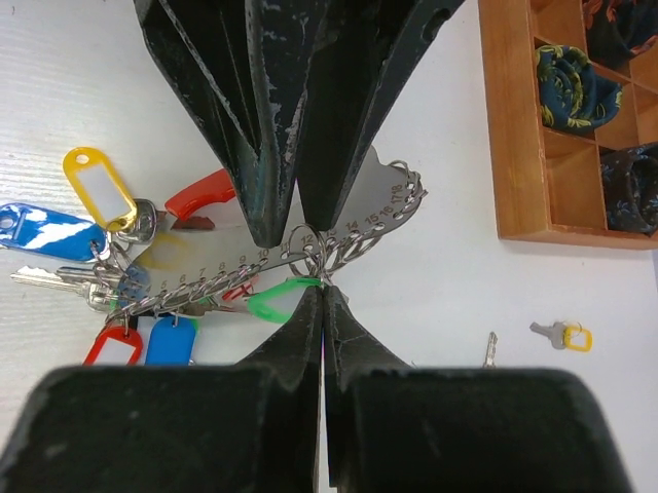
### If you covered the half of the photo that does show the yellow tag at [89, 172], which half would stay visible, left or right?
right

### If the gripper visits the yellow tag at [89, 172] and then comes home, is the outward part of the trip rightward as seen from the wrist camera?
no

